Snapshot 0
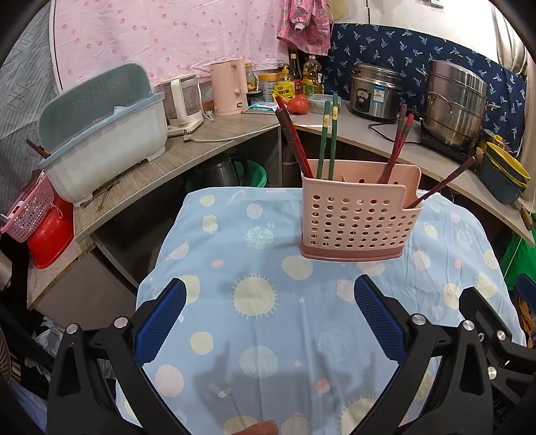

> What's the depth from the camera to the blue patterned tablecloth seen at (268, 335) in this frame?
Relative to the camera, the blue patterned tablecloth seen at (268, 335) sits at a depth of 0.24 meters.
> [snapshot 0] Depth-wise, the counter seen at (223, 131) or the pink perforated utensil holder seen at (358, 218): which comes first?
The nearer to the camera, of the counter seen at (223, 131) and the pink perforated utensil holder seen at (358, 218), is the pink perforated utensil holder.
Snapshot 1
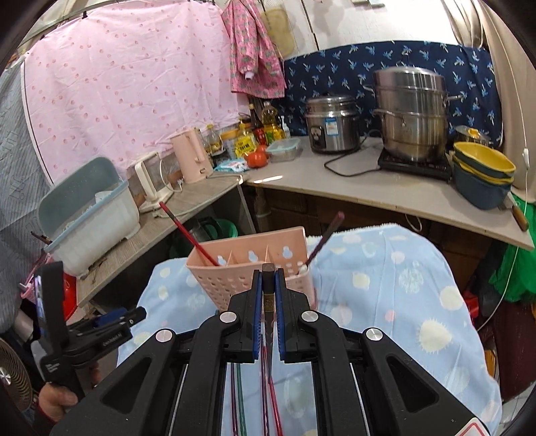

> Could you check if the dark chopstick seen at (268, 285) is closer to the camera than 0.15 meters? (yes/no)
yes
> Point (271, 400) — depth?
The depth of point (271, 400) is 0.22 meters.
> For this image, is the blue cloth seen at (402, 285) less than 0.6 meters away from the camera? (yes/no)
yes
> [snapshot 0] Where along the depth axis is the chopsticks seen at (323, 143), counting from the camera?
The z-distance from the camera to the chopsticks seen at (323, 143) is 0.27 meters.
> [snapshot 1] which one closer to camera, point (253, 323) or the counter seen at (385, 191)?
Between point (253, 323) and the counter seen at (385, 191), the one that comes first in depth is point (253, 323).
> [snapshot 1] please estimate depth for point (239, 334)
The distance from the camera to point (239, 334) is 0.07 meters.
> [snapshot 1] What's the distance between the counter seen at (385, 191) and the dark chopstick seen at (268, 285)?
The distance of the counter seen at (385, 191) from the dark chopstick seen at (268, 285) is about 0.56 meters.
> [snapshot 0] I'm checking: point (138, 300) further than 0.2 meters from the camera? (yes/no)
yes
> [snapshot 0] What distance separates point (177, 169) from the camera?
The camera depth at point (177, 169) is 0.46 meters.
